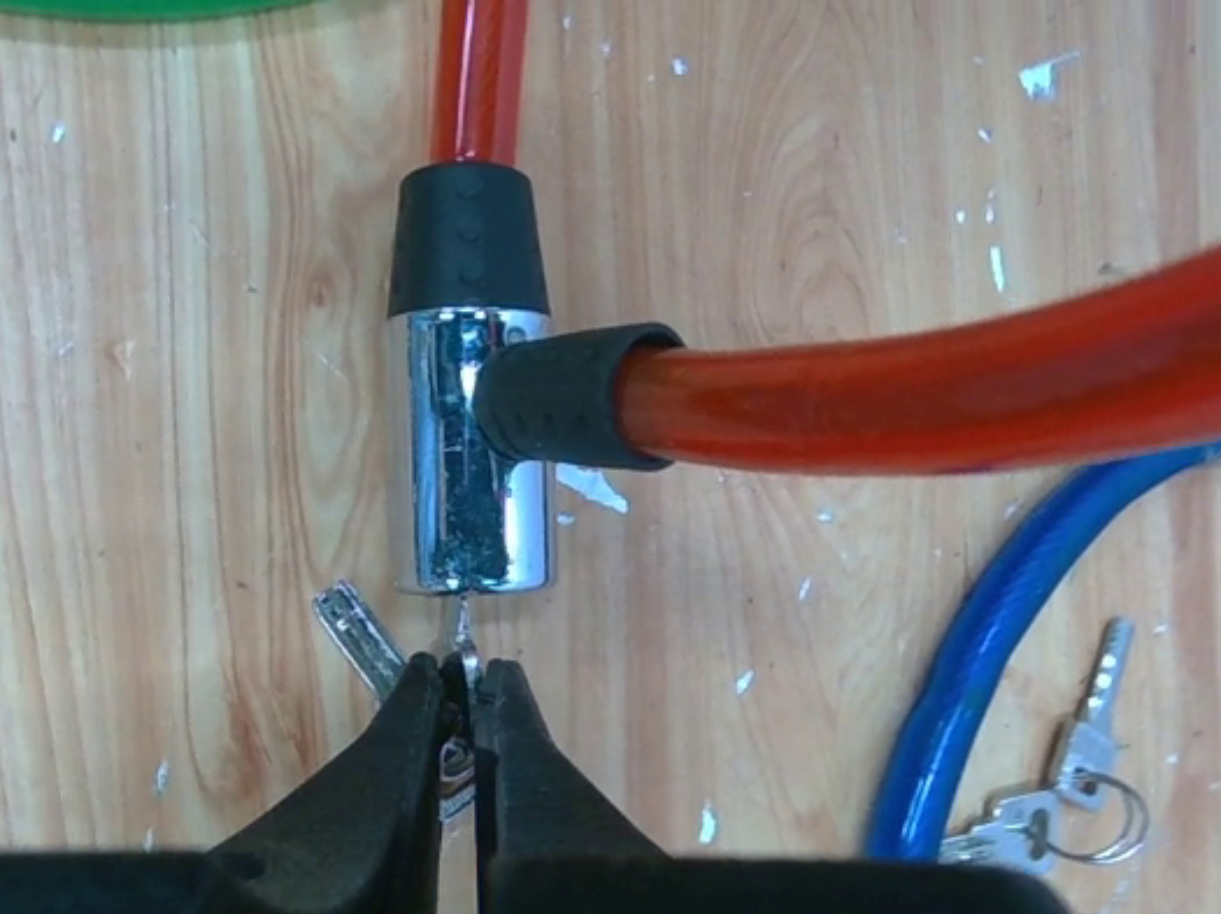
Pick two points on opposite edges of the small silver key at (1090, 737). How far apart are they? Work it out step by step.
True size: about 4.0 cm
Opposite edges: (1072, 802), (1124, 619)
Apparent size = sqrt((1124 - 1072)^2 + (802 - 619)^2) = 190 px
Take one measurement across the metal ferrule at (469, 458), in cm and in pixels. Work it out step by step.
True size: about 3.7 cm
Opposite edges: (466, 307), (472, 591)
Apparent size = sqrt((472 - 466)^2 + (591 - 307)^2) = 284 px
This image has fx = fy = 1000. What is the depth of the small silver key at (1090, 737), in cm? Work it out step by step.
Depth = focal length * true size / apparent size = 1000 * 4.0 / 190 = 21.1 cm
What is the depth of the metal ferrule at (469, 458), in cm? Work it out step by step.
Depth = focal length * true size / apparent size = 1000 * 3.7 / 284 = 13.0 cm
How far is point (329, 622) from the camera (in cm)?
15.3
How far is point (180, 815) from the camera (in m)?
0.15
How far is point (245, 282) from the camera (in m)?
0.15
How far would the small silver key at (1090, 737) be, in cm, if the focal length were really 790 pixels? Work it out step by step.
Depth = focal length * true size / apparent size = 790 * 4.0 / 190 = 16.6 cm
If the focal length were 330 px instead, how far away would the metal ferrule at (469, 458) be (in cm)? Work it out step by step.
Depth = focal length * true size / apparent size = 330 * 3.7 / 284 = 4.3 cm
